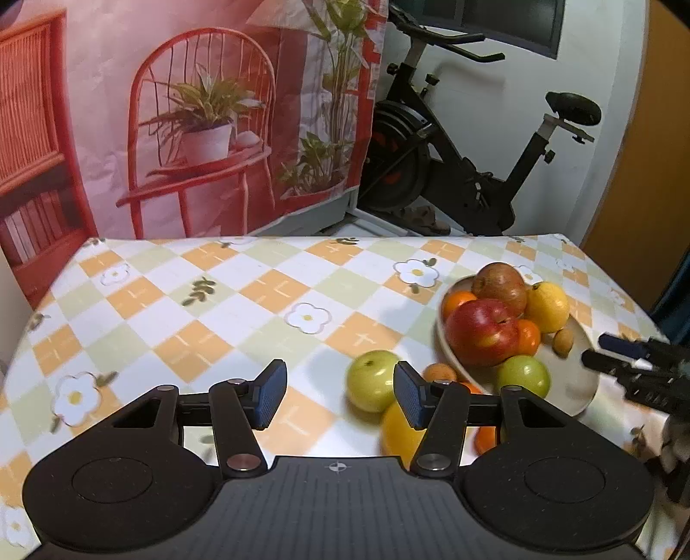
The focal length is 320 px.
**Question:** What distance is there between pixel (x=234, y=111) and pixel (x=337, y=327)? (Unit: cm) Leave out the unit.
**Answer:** 60.9

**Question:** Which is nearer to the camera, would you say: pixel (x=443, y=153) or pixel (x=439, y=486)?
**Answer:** pixel (x=439, y=486)

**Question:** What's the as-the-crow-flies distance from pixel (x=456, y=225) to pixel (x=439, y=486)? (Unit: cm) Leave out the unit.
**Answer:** 138.5

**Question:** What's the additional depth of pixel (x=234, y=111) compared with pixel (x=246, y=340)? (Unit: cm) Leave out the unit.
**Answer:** 36.7

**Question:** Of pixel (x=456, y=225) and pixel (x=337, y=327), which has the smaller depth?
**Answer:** pixel (x=337, y=327)

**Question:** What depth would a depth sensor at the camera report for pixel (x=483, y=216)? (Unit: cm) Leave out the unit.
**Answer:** 109.2

